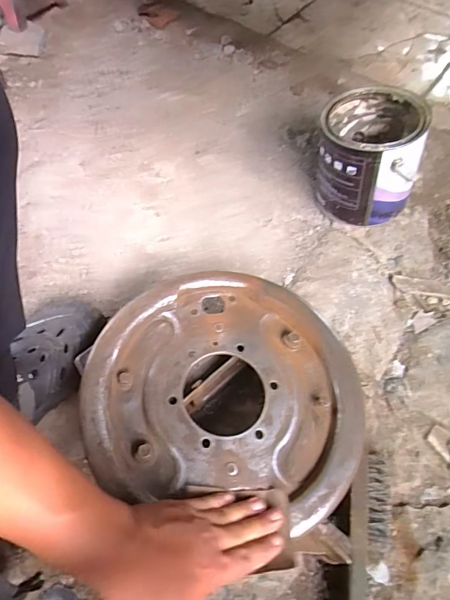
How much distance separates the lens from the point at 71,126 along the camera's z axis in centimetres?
82.8

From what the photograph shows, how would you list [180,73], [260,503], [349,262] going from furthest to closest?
1. [180,73]
2. [349,262]
3. [260,503]

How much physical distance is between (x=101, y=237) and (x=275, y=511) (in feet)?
1.618

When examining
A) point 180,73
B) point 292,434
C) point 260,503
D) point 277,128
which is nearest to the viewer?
point 260,503

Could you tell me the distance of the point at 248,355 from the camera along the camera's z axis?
0.493m

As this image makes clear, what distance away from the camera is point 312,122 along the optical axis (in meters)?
0.774

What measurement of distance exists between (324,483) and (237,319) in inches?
7.80

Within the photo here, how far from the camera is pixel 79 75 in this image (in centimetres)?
90.4

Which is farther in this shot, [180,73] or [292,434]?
[180,73]

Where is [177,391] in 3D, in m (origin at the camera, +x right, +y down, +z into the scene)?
(-0.052, 0.100, 0.461)

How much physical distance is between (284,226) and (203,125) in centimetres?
28.0

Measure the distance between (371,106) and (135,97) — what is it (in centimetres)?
47.7

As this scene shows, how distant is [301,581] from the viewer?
0.461m

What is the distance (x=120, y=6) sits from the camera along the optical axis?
0.968 metres

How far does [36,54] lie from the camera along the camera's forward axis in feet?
3.074

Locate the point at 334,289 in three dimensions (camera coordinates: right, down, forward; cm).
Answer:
(16.0, -1.6, 61.9)

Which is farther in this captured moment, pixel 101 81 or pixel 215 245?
pixel 101 81

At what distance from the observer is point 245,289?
52.3 centimetres

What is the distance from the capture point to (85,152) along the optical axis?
799 mm

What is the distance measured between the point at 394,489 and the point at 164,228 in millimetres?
503

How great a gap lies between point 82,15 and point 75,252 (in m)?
0.641

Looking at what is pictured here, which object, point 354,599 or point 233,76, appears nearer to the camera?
point 354,599

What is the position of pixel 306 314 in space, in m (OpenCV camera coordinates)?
(0.097, 0.017, 0.505)
